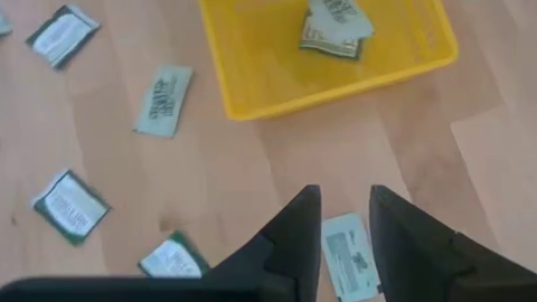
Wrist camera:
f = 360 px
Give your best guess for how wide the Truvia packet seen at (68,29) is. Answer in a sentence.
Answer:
I'd say 4.9 cm.
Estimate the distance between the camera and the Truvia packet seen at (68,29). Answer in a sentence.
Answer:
I'd say 30.5 cm.
